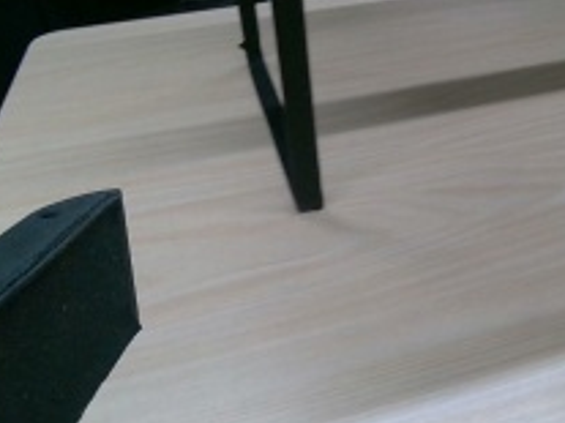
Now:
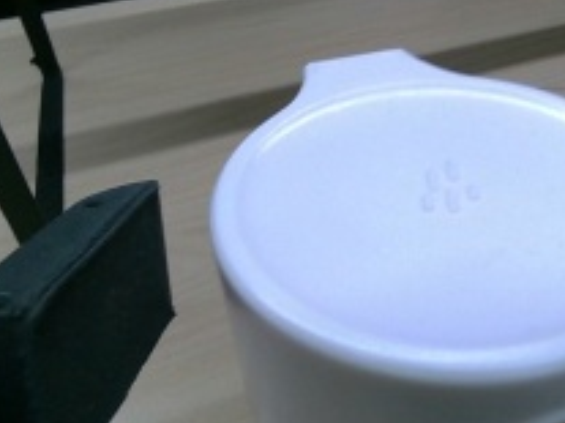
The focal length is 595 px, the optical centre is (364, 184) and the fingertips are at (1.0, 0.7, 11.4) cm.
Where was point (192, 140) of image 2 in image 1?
[404, 118]
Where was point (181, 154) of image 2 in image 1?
[398, 128]
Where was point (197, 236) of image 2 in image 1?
[438, 194]
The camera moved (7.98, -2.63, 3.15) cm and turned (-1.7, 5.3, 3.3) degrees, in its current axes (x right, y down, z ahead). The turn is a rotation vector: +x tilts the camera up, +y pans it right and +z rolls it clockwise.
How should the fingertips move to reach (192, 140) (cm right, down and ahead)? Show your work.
Match in image 1: (404, 118)
Lens distortion: small
Without the rotation = (404, 118) rotated by (1.7, -5.3, -3.3) degrees = (345, 100)
Shift in x = 345 - 192 = 153 px
Pixels from centre = 345 - 364 = -19 px
Depth = (focal length · move right - pixels from centre · move ahead) / shift = (595 · 7.98 - (-19) · 3.15) / 153 = (4748.1 - (-59.85)) / 153 = 4807.95 / 153 = 31.4 cm
Right of the camera = (x - centre x) · depth / focal length = (192 - 364) · 31.4 / 595 = -9.1 cm
Down from the camera = (y - centre y) · depth / focal length = (140 - 184) · 31.4 / 595 = -2.3 cm
Offset = (right, down, depth) - fingertips = (-9.1, -2.3, 31.4) - (1.0, 0.7, 11.4) = (-10.1, -3.0, 20.0) cm
Is that point where the fingertips would close? no
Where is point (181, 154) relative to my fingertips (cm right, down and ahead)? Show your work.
Match in image 1: (398, 128)
Lens distortion: small
Without the rotation = (398, 128) rotated by (1.7, -5.3, -3.3) degrees = (339, 110)
Shift in x = 339 - 181 = 158 px
Pixels from centre = 339 - 364 = -25 px
Depth = (focal length · move right - pixels from centre · move ahead) / shift = (595 · 7.98 - (-25) · 3.15) / 158 = (4748.1 - (-78.75)) / 158 = 4826.85 / 158 = 30.5 cm
Right of the camera = (x - centre x) · depth / focal length = (181 - 364) · 30.5 / 595 = -9.4 cm
Down from the camera = (y - centre y) · depth / focal length = (154 - 184) · 30.5 / 595 = -1.5 cm
Offset = (right, down, depth) - fingertips = (-9.4, -1.5, 30.5) - (1.0, 0.7, 11.4) = (-10.4, -2.2, 19.1) cm
Is that point where the fingertips would close? no
